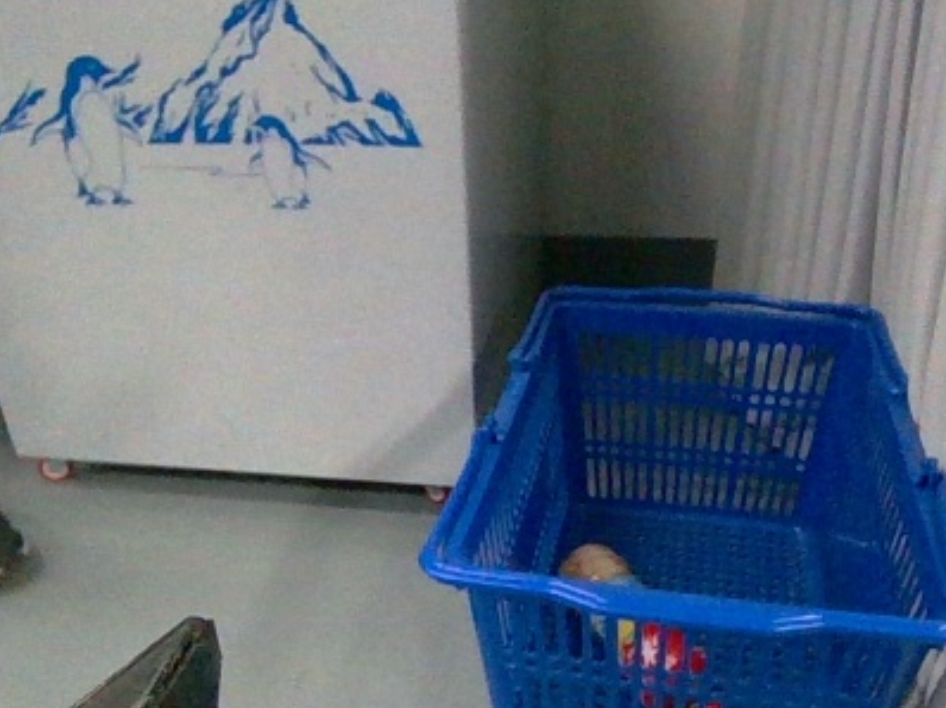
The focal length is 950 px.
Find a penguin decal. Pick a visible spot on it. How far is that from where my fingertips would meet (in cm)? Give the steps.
Where the fingertips would meet: at (595, 656), depth ≈ 10.0 cm
Penguin decal: at (89, 124), depth ≈ 83.9 cm
Ahead = object depth - fingertip depth = 83.9 - 10.0 = 73.9 cm
Right of the fingertips ≈ -39.3 cm
Down from the fingertips ≈ -30.8 cm
Distance = √(ahead² + right² + down²) = √(73.9² + (-39.3)² + (-30.8)²) = 89.2 cm
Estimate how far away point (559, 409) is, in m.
0.901
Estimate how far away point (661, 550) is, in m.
0.947
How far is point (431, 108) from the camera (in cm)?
79.1
